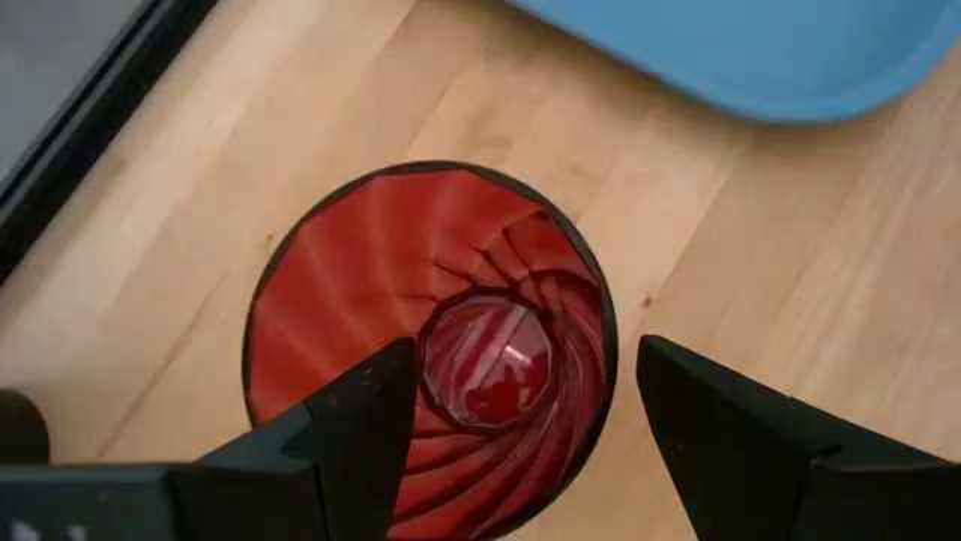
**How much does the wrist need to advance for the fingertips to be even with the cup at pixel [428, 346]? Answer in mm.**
11 mm

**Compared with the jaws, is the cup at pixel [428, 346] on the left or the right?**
Left

